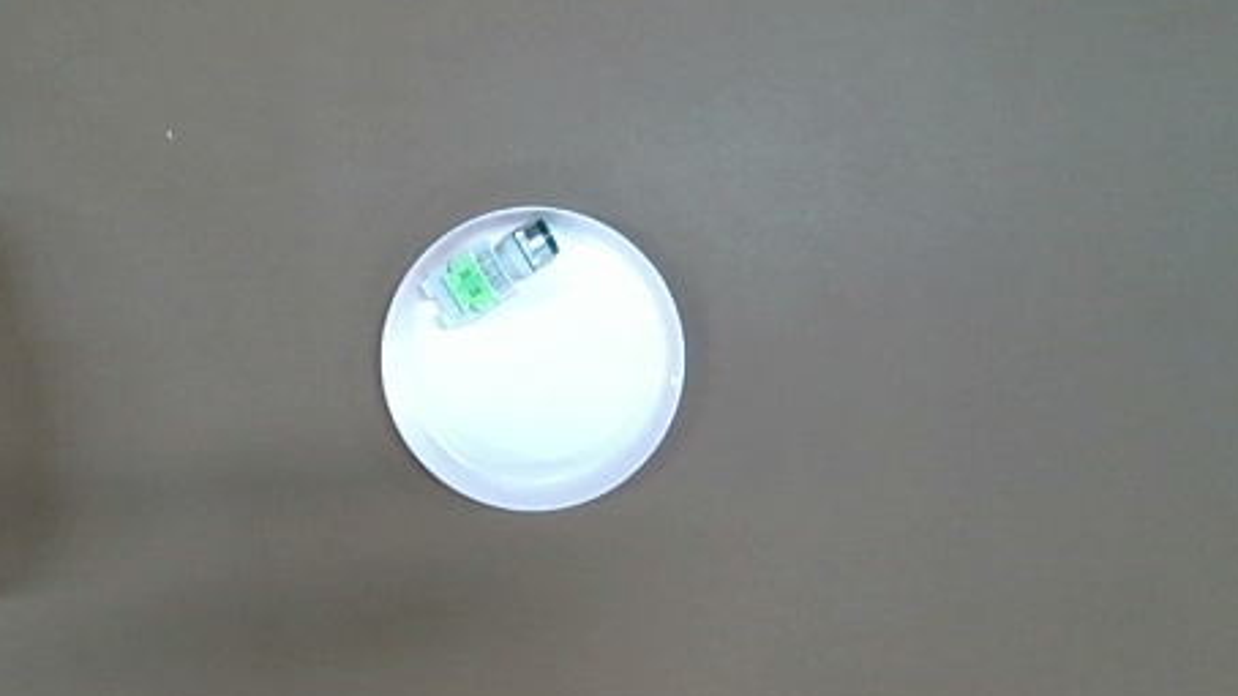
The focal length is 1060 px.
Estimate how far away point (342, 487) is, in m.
0.677
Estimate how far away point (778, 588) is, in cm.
67.9
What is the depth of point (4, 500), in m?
0.684
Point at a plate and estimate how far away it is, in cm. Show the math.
Position in the image: (533, 408)
Opposite edges: (383, 358), (683, 358)
Span in pixels = 683 - 383 = 300 px
Real span ~ 18.4 cm
Depth = focal length * real span / span in pixels = 1060 * 18.4 / 300 = 65.0 cm
